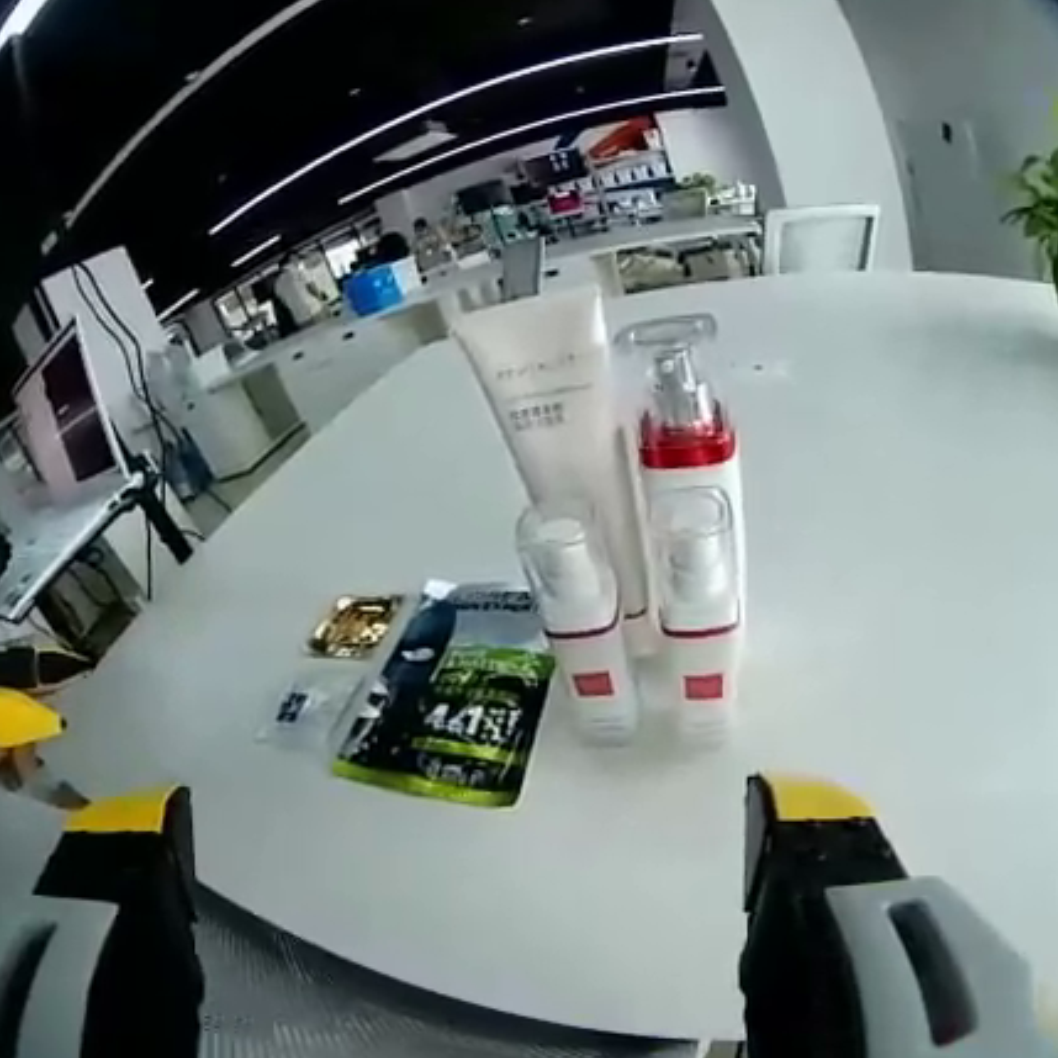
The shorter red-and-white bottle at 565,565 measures 3 centimeters across.
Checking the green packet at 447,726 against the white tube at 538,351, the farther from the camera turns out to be the green packet.
